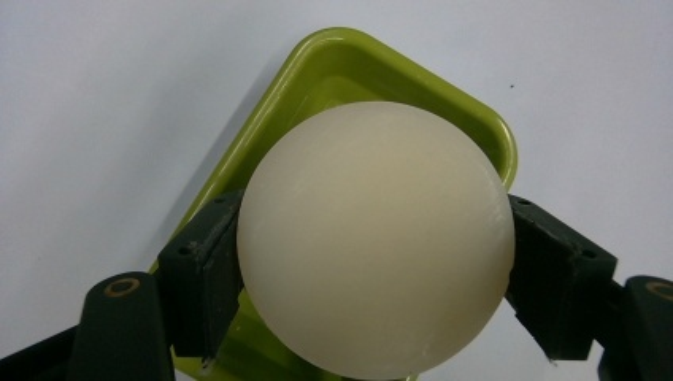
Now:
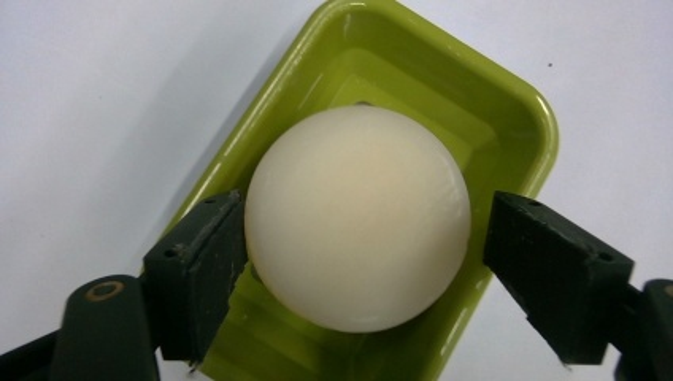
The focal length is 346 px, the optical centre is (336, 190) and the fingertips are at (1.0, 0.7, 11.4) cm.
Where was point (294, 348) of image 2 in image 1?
[285, 358]
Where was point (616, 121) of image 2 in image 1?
[572, 136]
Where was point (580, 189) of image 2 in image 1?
[542, 198]
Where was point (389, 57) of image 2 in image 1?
[366, 84]
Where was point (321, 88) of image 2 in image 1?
[305, 110]
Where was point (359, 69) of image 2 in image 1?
[338, 94]
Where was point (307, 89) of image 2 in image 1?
[293, 112]
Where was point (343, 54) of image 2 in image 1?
[324, 81]
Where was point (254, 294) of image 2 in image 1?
[247, 306]
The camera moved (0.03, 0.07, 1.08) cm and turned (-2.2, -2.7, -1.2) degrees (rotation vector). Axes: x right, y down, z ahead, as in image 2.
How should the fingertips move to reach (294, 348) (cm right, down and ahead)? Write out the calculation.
In image 1: (285, 358)
Lens distortion: small, but there's too little parallax to triangulate reliably
Depth ~ 12.4 cm
Right of the camera = (x - centre x) * depth / focal length = (294 - 336) * 12.4 / 346 = -1.5 cm
Down from the camera = (y - centre y) * depth / focal length = (348 - 190) * 12.4 / 346 = 5.7 cm
From the fingertips = (right, down, depth) - fingertips = (-1.5, 5.7, 12.4) - (1.0, 0.7, 11.4) = (-2.5, 5.0, 1.0) cm
Between the fingers? no
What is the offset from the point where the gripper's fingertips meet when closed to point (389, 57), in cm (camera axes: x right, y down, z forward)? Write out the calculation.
In image 1: (366, 84)
Lens distortion: small, but there's too little parallax to triangulate reliably
Depth ~ 12.8 cm
Right of the camera = (x - centre x) * depth / focal length = (389 - 336) * 12.8 / 346 = 2.0 cm
Down from the camera = (y - centre y) * depth / focal length = (57 - 190) * 12.8 / 346 = -4.9 cm
From the fingertips = (right, down, depth) - fingertips = (2.0, -4.9, 12.8) - (1.0, 0.7, 11.4) = (1.0, -5.6, 1.4) cm
Between the fingers? no
